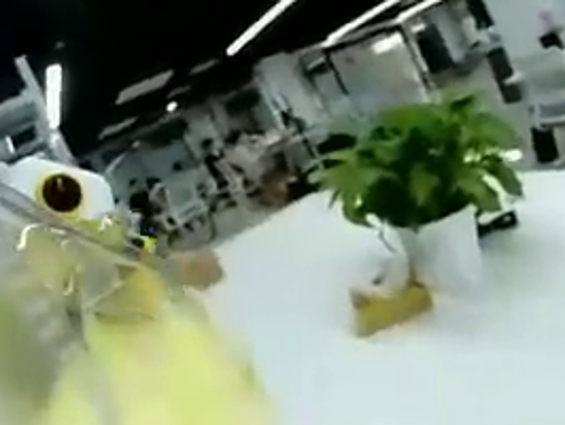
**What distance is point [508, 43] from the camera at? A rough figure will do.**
roughly 472 cm

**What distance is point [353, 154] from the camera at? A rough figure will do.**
roughly 75 cm

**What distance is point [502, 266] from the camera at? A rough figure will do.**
roughly 74 cm

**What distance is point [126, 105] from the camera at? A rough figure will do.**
roughly 531 cm

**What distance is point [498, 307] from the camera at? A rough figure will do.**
roughly 64 cm

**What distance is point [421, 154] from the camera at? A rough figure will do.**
roughly 68 cm

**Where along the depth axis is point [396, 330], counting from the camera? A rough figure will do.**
roughly 70 cm

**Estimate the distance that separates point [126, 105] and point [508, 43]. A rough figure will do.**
roughly 486 cm

